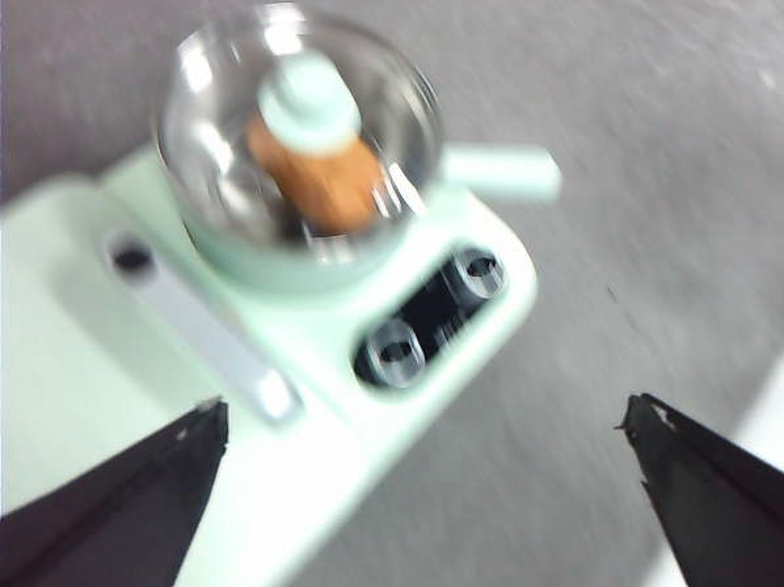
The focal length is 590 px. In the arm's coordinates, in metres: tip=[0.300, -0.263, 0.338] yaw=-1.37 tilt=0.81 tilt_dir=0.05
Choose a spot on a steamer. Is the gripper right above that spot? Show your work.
Steamer: at (282, 266)
Where the gripper would land: (356, 514)
Offset right in the picture ≈ -0.053 m
Offset up in the picture ≈ 0.113 m
Picture right, in the arm's axes = (cos(yaw), sin(yaw)) = (cos(-1.37), sin(-1.37)) = (0.199, -0.980)
Picture up, in the arm's axes = (-sin(yaw), cos(yaw)) = (0.980, 0.199)
Move = offset right × picture right + offset up × picture up = -0.053 × (0.199, -0.980) + 0.113 × (0.980, 0.199) = (0.100, 0.074) m
New position = tip + move = (0.300, -0.263) + (0.100, 0.074) = (0.400, -0.189) m
Length of the move = √(0.100² + 0.074²) = 0.124 m
Lined up (within 0.02 m)? 0.124 ≥ 0.02, so no
